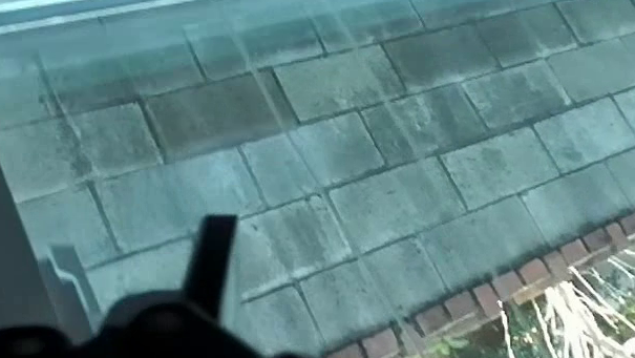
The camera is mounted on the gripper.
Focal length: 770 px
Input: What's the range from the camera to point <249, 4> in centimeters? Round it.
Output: ~49 cm
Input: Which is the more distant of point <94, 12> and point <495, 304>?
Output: point <495, 304>
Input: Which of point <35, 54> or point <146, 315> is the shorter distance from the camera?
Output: point <146, 315>
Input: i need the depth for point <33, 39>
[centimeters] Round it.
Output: ~41 cm
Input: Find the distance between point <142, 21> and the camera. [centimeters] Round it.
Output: ~45 cm
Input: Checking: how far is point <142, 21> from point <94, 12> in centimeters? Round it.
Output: ~3 cm
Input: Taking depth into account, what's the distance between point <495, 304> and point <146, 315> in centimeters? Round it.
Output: ~207 cm
